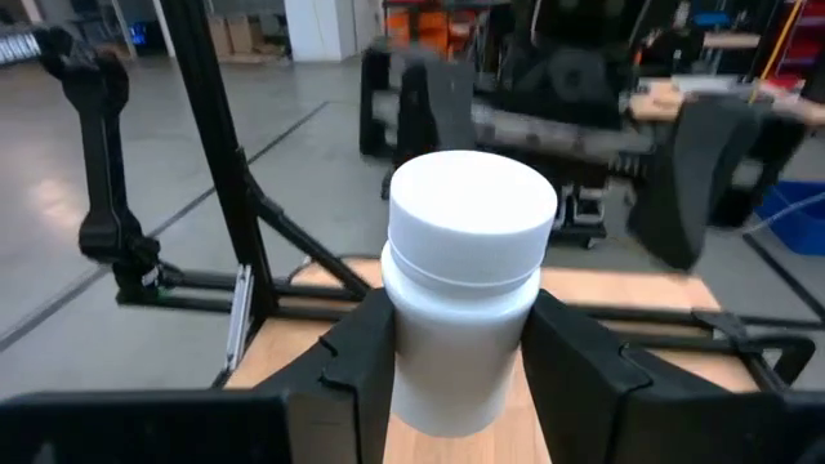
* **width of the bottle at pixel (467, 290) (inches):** 1.4
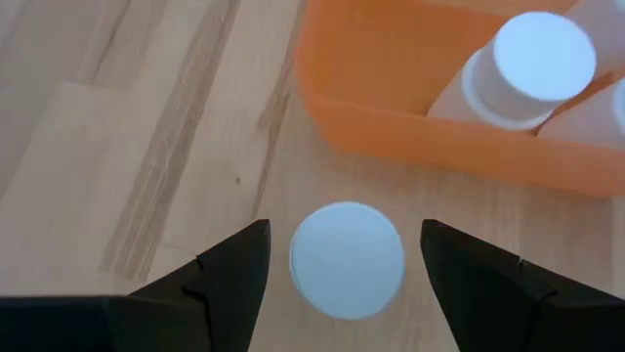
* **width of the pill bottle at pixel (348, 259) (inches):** 1.5
